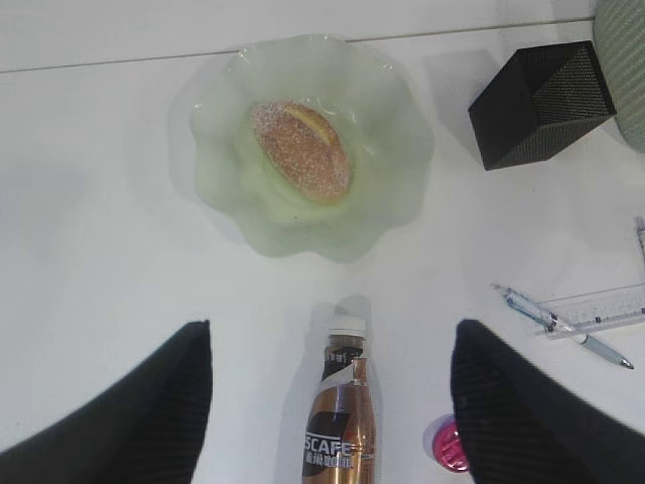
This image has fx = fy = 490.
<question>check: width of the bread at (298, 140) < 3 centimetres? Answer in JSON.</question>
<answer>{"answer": false}</answer>
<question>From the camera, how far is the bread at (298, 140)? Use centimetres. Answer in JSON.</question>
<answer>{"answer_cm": 42.8}</answer>
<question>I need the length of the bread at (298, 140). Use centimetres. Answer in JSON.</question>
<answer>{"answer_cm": 10.7}</answer>
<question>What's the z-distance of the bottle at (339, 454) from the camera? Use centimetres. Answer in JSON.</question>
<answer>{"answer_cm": 38.0}</answer>
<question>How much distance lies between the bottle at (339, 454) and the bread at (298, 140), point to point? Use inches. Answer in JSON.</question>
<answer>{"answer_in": 10.0}</answer>
